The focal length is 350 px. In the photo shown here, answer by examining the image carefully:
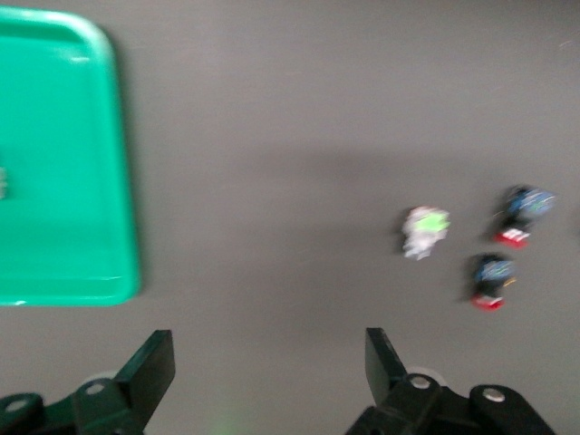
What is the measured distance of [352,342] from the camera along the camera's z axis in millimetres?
539

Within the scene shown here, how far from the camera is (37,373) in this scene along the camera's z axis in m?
0.518

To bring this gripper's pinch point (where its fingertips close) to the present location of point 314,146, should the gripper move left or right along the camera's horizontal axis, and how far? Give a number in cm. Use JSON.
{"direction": "right", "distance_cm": 3.6}

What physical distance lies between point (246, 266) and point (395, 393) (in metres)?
0.384

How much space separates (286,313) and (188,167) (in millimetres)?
247

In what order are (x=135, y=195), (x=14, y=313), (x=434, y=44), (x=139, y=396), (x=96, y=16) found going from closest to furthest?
1. (x=139, y=396)
2. (x=96, y=16)
3. (x=434, y=44)
4. (x=135, y=195)
5. (x=14, y=313)

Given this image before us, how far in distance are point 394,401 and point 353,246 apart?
381 mm

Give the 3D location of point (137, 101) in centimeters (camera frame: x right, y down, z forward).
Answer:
(-17.3, -13.3, 38.9)

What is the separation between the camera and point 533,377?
0.597 meters

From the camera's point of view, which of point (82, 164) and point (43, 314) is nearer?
point (82, 164)

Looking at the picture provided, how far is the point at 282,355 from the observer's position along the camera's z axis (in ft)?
1.770

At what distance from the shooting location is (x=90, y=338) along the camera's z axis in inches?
19.77

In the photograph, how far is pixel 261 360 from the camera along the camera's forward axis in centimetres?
54.0

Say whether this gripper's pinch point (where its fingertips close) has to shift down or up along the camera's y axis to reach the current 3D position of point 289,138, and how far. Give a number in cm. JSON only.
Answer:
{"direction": "up", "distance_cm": 16.1}

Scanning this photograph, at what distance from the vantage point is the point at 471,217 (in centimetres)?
47.3

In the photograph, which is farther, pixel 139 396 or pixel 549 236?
pixel 549 236

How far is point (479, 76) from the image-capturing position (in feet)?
1.330

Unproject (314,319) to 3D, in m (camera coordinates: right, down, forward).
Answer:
(0.033, 0.145, 0.518)

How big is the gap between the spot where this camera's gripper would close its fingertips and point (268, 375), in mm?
429

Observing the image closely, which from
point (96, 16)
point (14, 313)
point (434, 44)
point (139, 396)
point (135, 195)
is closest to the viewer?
point (139, 396)

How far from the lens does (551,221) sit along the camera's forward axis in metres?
0.485

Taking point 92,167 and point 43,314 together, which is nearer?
point 92,167

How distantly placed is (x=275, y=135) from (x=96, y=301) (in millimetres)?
311

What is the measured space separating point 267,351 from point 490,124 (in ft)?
1.432

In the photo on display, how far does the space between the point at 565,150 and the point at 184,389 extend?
640 mm

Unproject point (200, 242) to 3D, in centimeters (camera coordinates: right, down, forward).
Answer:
(-12.0, 2.7, 45.8)

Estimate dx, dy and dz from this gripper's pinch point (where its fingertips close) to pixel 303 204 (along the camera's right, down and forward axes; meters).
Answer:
(0.024, -0.084, 0.284)
